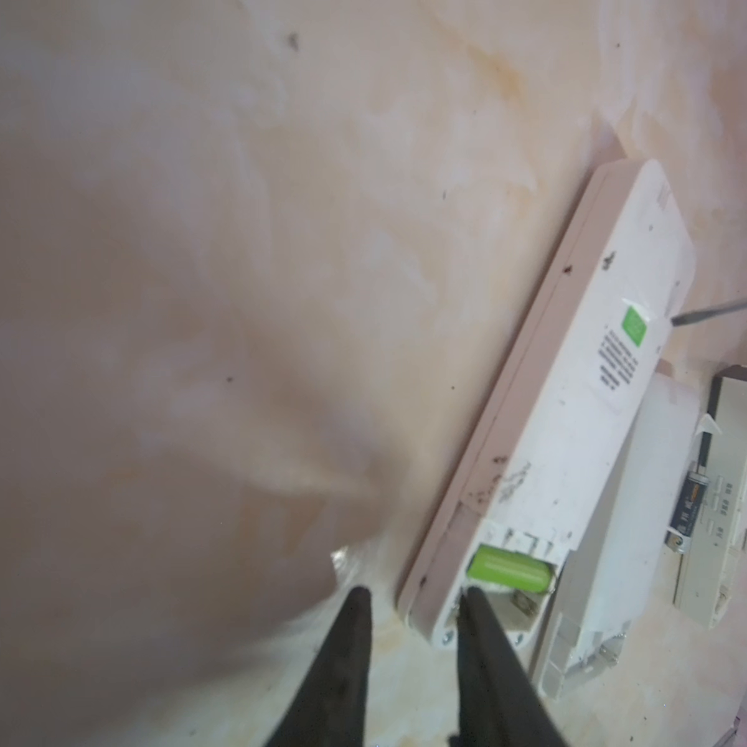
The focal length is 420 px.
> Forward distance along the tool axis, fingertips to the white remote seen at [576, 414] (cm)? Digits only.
3.7
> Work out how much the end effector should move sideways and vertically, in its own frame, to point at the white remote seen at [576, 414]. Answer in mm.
right by 47; up by 26
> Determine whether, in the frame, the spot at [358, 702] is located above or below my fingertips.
below
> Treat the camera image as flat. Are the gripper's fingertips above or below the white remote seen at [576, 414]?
below
